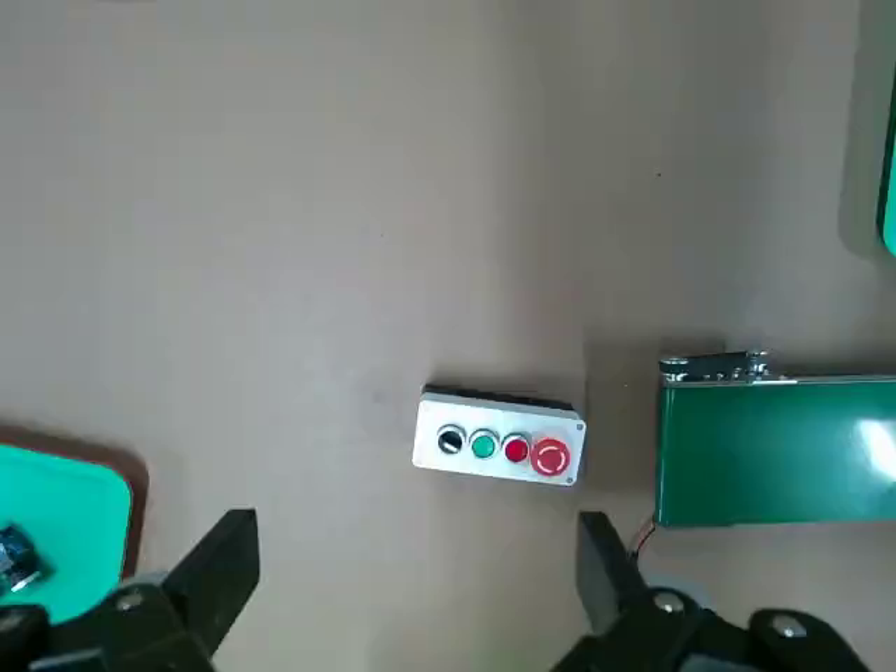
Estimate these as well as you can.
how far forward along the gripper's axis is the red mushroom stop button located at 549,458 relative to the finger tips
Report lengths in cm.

About 36.9 centimetres.

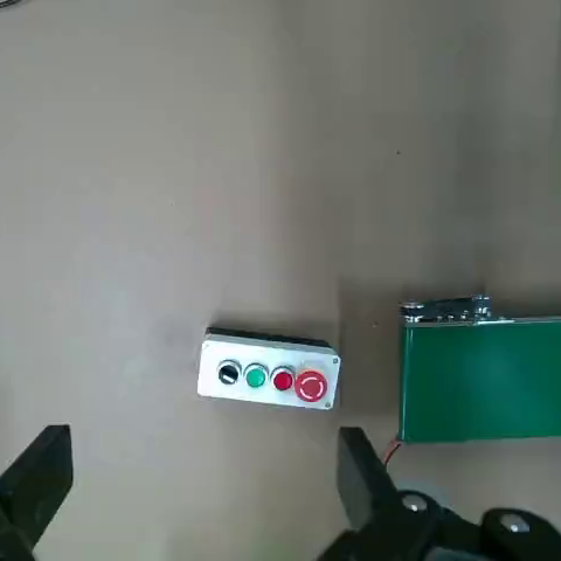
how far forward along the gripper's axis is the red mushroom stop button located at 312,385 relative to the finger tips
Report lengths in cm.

About 37.4 centimetres.

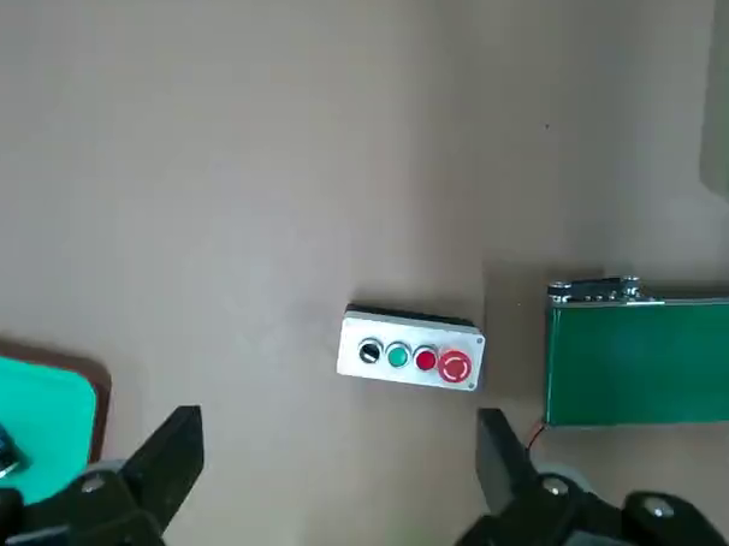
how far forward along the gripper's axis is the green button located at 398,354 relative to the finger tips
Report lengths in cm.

About 38.1 centimetres.

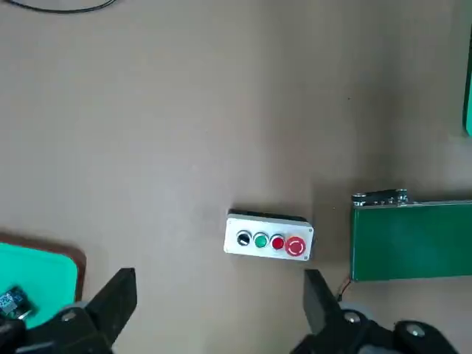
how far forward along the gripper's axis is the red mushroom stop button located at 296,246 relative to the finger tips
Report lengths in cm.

About 37.5 centimetres.

